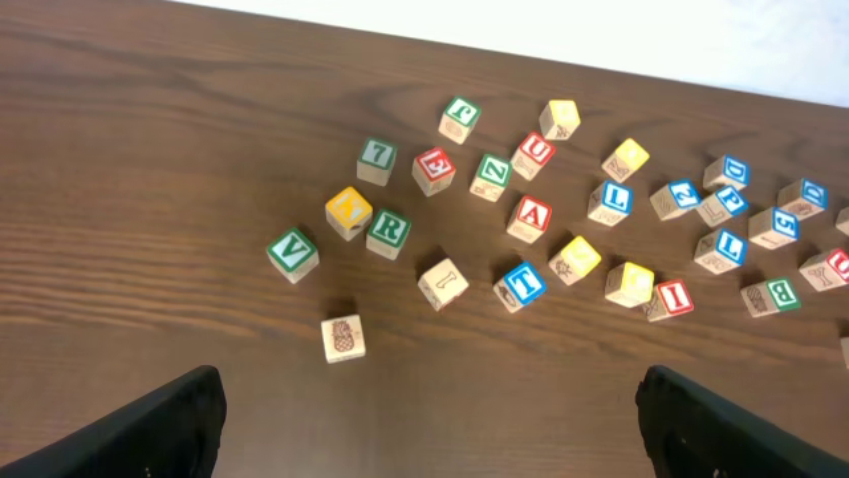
Estimate the plain cube at pixel (342, 337)'s real width, not how big it looks in the image.
Options: 5.5 cm | 3.1 cm
Answer: 3.1 cm
How wide is the yellow-faced cube at pixel (348, 210), so I know how far to open the claw?
Options: 2.2 cm | 3.7 cm | 0.8 cm | 1.3 cm
Answer: 3.7 cm
